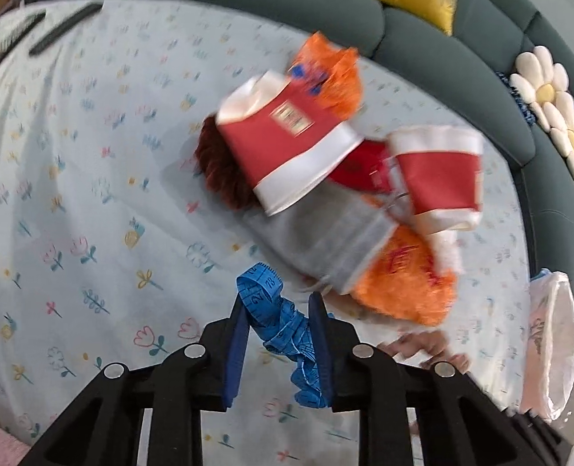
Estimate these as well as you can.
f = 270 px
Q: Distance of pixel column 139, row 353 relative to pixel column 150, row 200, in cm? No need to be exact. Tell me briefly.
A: roughly 11 centimetres
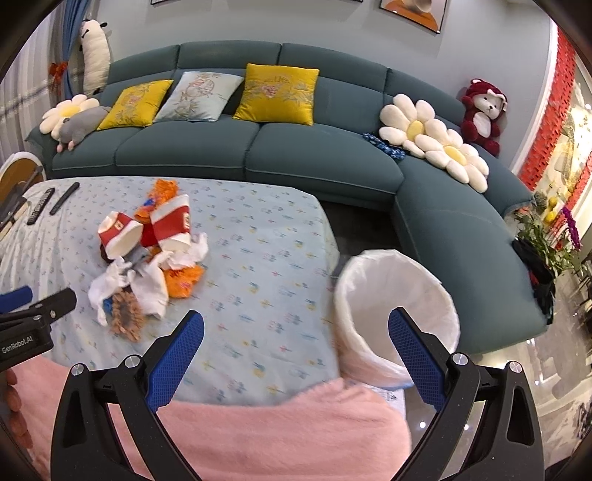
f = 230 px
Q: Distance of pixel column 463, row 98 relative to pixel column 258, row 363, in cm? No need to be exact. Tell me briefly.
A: roughly 202 centimetres
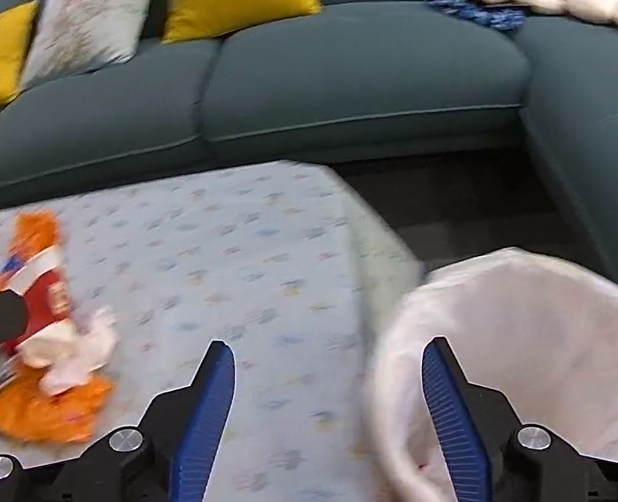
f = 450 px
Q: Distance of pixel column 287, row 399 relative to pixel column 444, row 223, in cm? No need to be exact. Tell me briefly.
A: roughly 82 centimetres
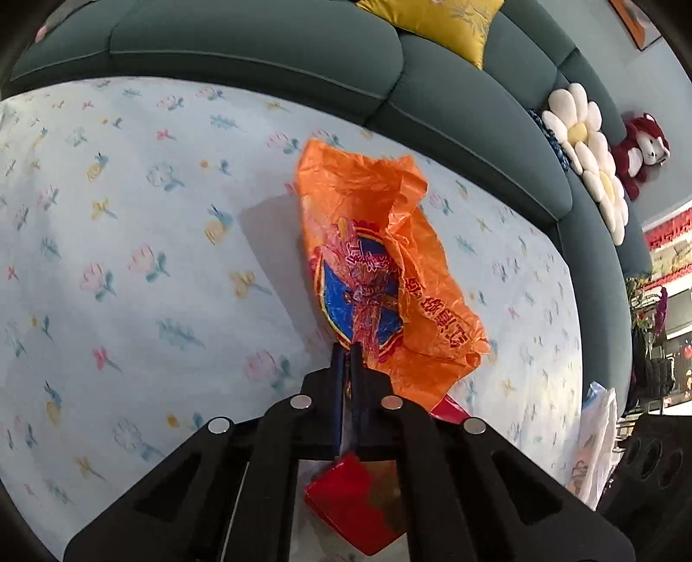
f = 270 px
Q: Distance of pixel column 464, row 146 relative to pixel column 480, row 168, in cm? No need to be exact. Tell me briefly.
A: roughly 8 centimetres
